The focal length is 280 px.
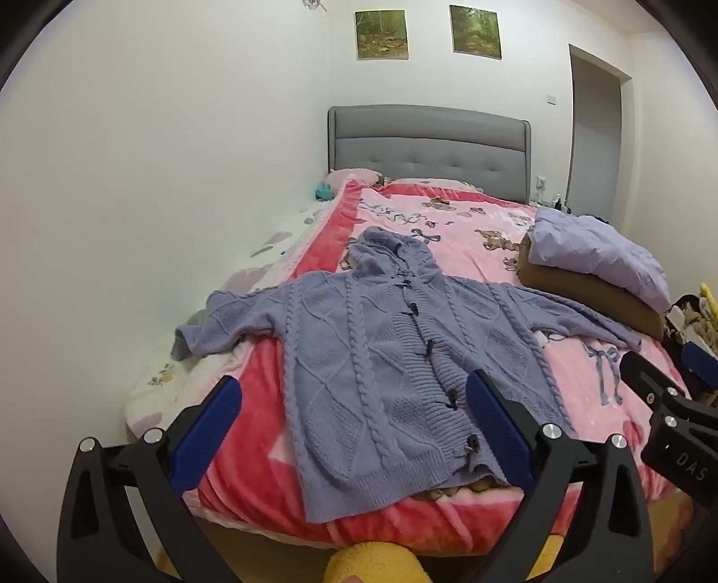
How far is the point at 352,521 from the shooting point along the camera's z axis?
0.930 ft

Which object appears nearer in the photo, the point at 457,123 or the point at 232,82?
the point at 232,82

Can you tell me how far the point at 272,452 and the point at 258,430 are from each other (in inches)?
1.87

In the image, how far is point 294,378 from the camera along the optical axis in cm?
43.4

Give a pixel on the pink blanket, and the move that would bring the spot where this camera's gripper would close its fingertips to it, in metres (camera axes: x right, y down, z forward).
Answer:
(485, 233), offset (0.540, -0.321, 0.909)

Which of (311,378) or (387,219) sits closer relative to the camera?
(311,378)

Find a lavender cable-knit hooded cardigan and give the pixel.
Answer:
[382,354]

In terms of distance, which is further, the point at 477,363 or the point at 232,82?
the point at 232,82

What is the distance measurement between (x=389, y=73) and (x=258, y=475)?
2.39m

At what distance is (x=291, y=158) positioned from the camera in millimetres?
1310

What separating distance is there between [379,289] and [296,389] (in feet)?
1.05

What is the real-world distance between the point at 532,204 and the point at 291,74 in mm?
1874

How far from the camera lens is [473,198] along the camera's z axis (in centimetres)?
147.6

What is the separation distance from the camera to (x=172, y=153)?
20.84 inches

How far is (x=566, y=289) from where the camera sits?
1.969 feet

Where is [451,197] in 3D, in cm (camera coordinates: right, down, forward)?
(57.2, -62.5, 149.6)

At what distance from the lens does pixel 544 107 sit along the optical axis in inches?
55.12

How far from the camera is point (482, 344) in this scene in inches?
19.65

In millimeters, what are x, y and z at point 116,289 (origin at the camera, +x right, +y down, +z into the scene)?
(-533, -29, 448)
